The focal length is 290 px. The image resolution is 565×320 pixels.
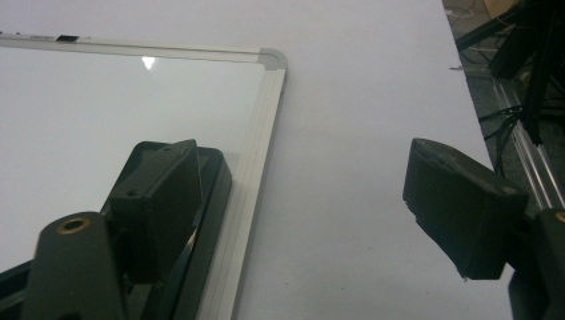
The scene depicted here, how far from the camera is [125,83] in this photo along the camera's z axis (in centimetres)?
23.1

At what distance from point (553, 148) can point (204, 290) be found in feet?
5.22

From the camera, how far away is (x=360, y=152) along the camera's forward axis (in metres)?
0.20

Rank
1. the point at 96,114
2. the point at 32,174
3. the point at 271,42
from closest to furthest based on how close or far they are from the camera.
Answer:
the point at 32,174 → the point at 96,114 → the point at 271,42

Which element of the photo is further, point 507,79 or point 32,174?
point 507,79

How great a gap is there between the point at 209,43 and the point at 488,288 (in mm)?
274

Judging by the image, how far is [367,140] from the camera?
204 mm

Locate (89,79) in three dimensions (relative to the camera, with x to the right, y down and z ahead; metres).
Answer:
(-0.157, -0.066, 0.234)

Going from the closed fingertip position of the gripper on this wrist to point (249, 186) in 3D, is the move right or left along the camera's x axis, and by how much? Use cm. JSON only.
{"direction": "left", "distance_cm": 2.8}

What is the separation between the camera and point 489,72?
1468 millimetres

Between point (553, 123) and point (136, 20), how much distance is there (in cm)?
168.3

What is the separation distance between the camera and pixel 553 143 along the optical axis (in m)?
1.22

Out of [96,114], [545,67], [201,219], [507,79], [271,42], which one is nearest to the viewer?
[201,219]

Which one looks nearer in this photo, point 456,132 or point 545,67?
point 456,132

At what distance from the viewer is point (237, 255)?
14.9 cm

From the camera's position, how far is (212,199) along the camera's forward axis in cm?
14.0

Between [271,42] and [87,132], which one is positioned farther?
[271,42]

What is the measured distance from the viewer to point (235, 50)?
0.25 meters

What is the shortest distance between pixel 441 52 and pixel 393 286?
208 mm

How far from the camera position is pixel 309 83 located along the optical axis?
23.7 centimetres

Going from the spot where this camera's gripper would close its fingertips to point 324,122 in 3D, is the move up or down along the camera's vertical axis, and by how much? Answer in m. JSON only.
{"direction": "up", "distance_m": 0.034}

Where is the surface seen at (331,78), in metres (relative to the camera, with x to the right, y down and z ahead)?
(0.041, -0.068, 0.240)

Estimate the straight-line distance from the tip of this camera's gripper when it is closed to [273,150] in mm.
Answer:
91

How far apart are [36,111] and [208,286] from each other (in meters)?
0.20

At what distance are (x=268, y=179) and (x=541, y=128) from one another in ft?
5.20

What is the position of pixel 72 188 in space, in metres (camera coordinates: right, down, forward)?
(-0.132, 0.018, 0.181)

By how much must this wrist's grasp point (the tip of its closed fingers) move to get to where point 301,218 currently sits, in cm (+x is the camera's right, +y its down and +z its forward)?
(0.3, 2.8, 6.1)
